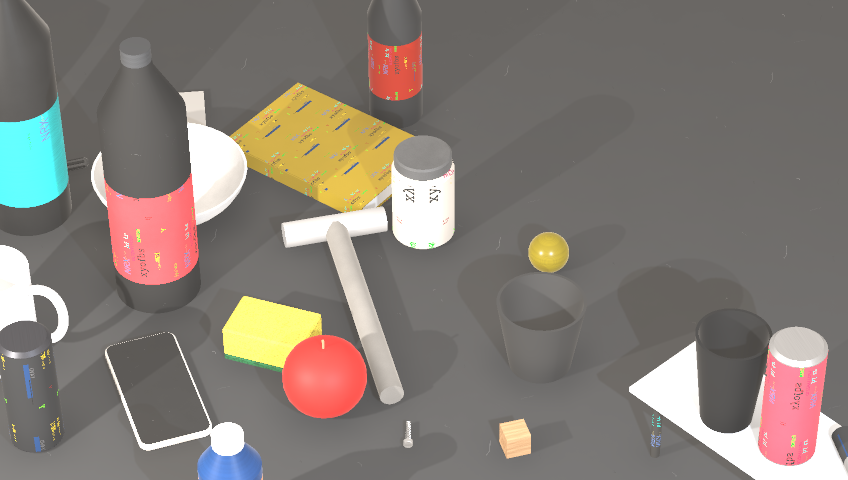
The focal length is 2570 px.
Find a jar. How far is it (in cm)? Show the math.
Position in the image: (423, 192)
Edge pixels: (423, 135), (423, 248)
Apparent span = 248 - 135 = 113 px
True span ≈ 12.1 cm
Distance from the camera = focal length * true span / apparent span = 2570 * 12.1 / 113 = 275.2 cm
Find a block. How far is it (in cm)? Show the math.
Position in the image: (515, 438)
Edge pixels: (511, 421), (518, 455)
Apparent span = sqrt((518 - 511)^2 + (455 - 421)^2) = 35 px
True span ≈ 3.4 cm
Distance from the camera = focal length * true span / apparent span = 2570 * 3.4 / 35 = 249.7 cm
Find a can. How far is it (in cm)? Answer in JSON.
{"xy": [30, 386], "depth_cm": 245.0}
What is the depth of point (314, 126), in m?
2.866
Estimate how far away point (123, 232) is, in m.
2.602
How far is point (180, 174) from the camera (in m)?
2.566
